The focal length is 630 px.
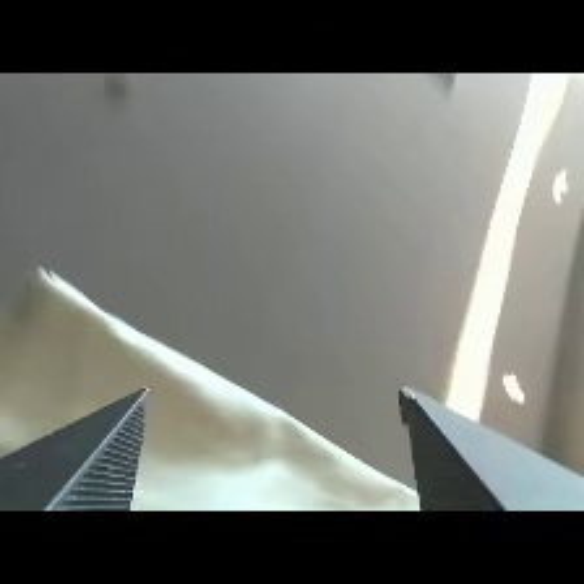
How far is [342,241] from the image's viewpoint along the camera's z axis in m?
0.445

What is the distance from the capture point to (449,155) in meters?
0.520

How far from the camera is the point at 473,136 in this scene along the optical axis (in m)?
0.532
